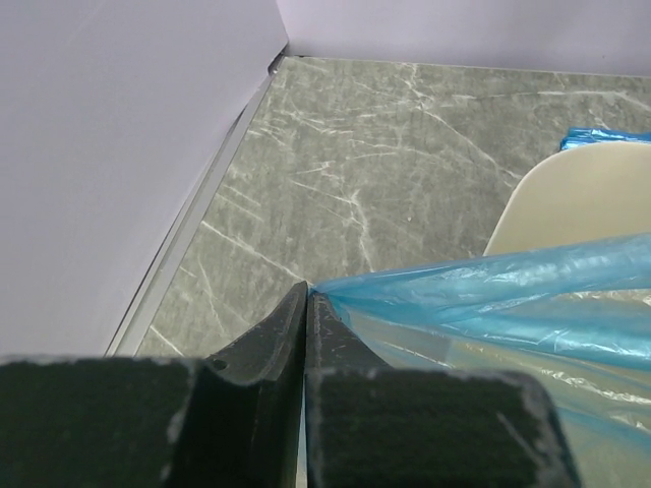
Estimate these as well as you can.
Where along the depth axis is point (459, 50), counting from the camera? 59.2 cm
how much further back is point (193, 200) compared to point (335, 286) 42.0 cm
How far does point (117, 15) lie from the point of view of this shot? 39.5 cm
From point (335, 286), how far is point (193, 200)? 46.7 cm
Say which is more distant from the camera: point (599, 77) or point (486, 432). point (599, 77)
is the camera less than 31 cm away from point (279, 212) no
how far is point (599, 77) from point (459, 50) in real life 19.1 cm
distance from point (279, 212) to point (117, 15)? 27.1 cm
